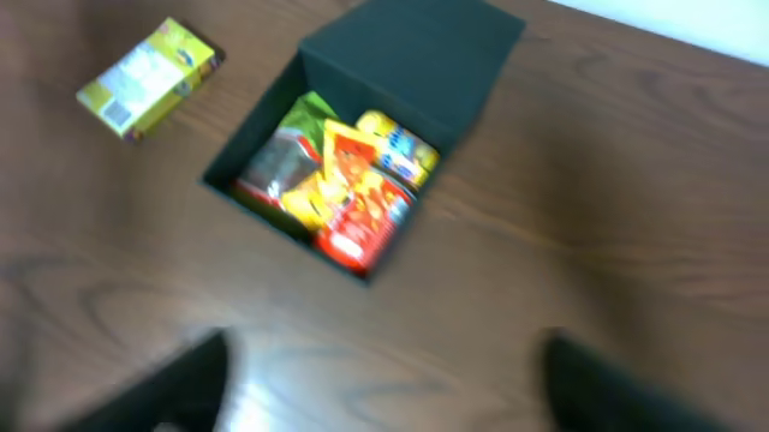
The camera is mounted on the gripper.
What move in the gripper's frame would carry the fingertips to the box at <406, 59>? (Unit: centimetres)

Right: 2.7 cm / up: 4.7 cm / forward: 41.7 cm.

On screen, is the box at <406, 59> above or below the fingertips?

Above.

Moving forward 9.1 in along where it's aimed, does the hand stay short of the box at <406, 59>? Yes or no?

Yes.

